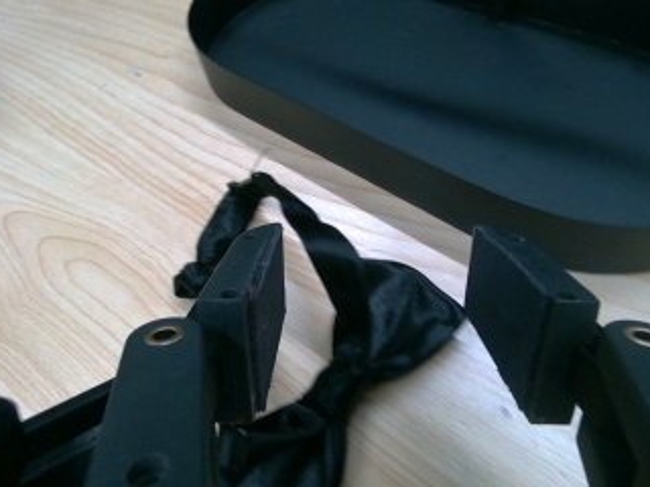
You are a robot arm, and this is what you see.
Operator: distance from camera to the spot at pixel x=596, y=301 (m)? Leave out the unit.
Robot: 0.072
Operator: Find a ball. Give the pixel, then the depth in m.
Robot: No ball in view.
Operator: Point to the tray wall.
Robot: x=368, y=153
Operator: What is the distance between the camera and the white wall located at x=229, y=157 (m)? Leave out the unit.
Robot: No white wall visible.
